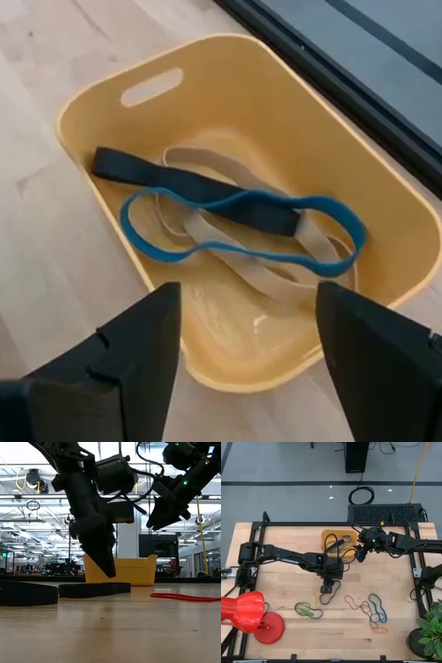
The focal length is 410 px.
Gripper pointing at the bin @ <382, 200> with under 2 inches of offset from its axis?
No

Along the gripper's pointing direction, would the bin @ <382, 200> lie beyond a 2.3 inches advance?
Yes

